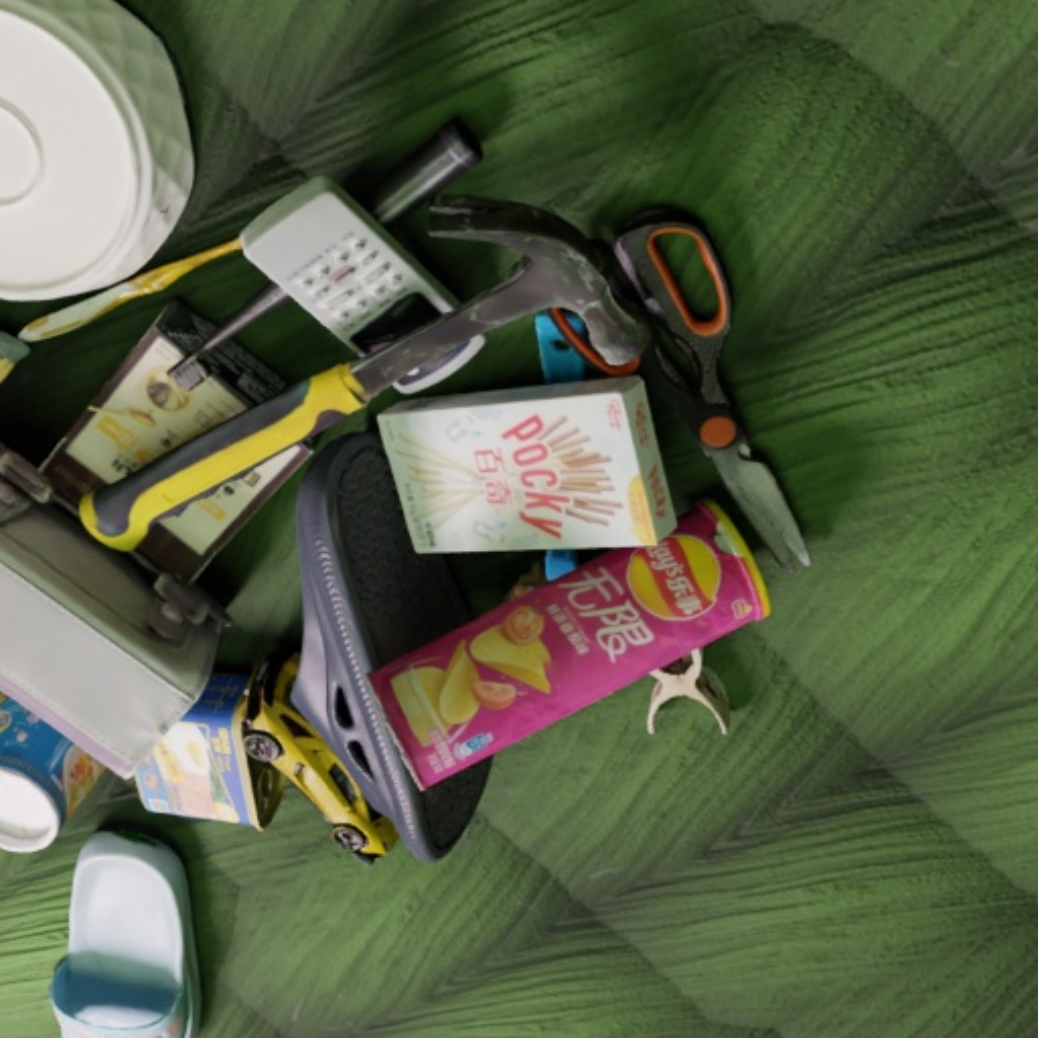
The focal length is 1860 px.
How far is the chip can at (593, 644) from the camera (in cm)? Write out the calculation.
Opposite edges: (394, 736), (754, 555)
Actual size parallel to the image plane ≈ 21.6 cm
Size in pixels = √((754 - 394)² + (736 - 555)²) = 403 px
Distance = focal length × actual size / size in pixels = 1860 × 21.6 / 403 = 99.7 cm
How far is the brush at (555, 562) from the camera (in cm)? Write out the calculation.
Opposite edges: (553, 314), (526, 592)
Actual size parallel to the image plane ≈ 15.6 cm
Size in pixels = √((553 - 526)² + (592 - 314)²) = 279 px
Distance = focal length × actual size / size in pixels = 1860 × 15.6 / 279 = 104.0 cm
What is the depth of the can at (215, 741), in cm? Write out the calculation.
Opposite edges: (218, 671), (218, 823)
Actual size parallel to the image plane ≈ 9.7 cm
Size in pixels = 823 - 671 = 152 px
Distance = focal length × actual size / size in pixels = 1860 × 9.7 / 152 = 118.7 cm
